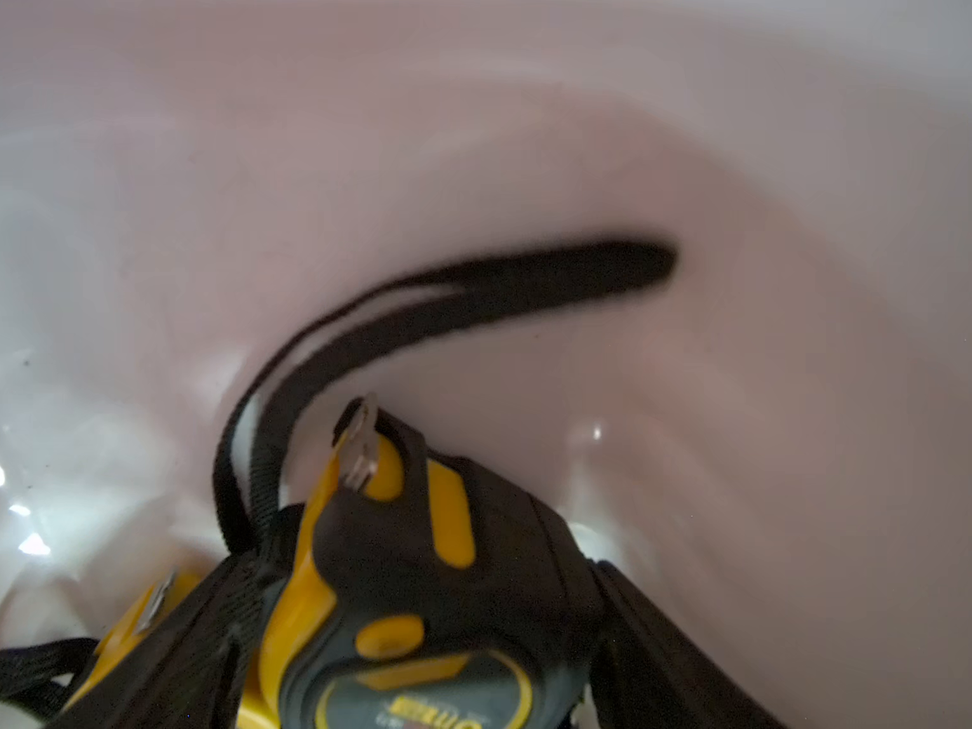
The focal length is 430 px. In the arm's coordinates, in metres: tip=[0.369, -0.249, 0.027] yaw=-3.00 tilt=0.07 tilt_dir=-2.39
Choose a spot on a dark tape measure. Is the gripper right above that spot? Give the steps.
Dark tape measure: at (411, 603)
Going straight down, the gripper lands at: (425, 583)
Offset right in the image ≈ -0.003 m
Offset up in the image ≈ 0.020 m, ignoring height (the point only appears below the landing spot because of the viewpoint)
Image right, in the arm's axes = (cos(yaw), sin(yaw)) = (cos(-3.00), sin(-3.00)) = (-0.990, -0.141)
Image up, in the arm's axes = (-sin(yaw), cos(yaw)) = (0.141, -0.990)
Move = offset right * image right + offset up * image up = -0.003 * (-0.990, -0.141) + 0.020 * (0.141, -0.990) = (0.006, -0.019) m
Target = tip + move = (0.369, -0.249) + (0.006, -0.019) = (0.375, -0.268) m
Distance to move = sqrt(0.006^2 + (-0.019)^2) = 0.01992 m
Lined up (within 0.02 m)? 0.01992 < 0.02, so yes
